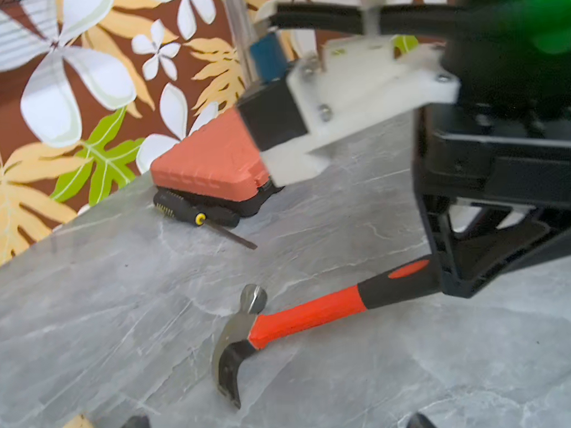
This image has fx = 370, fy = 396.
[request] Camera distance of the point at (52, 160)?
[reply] 57.6 cm
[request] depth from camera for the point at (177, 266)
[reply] 42.5 cm
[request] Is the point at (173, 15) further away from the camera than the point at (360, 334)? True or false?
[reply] true
